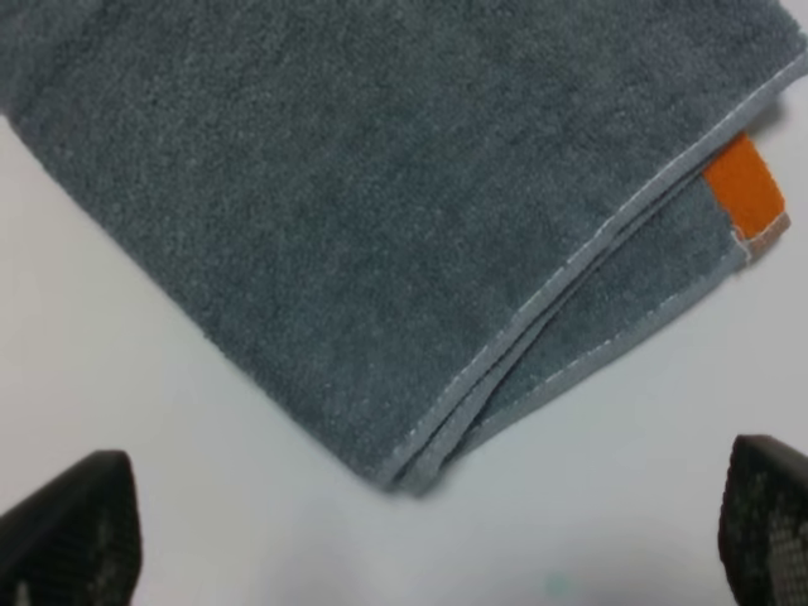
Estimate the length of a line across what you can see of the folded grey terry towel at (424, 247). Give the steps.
Physical size ≈ 19.7 cm
Endpoints: (123, 247), (768, 247)
Apparent size = 768 - 123 = 645 px
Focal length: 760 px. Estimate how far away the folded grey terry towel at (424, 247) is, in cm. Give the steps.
Distance = focal length * physical size / apparent size = 760 * 19.7 / 645 = 23.2 cm
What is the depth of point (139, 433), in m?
0.242
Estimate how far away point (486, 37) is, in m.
0.223
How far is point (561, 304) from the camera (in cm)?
23.9
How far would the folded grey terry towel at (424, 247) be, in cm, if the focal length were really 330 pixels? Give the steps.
Distance = focal length * physical size / apparent size = 330 * 19.7 / 645 = 10.1 cm
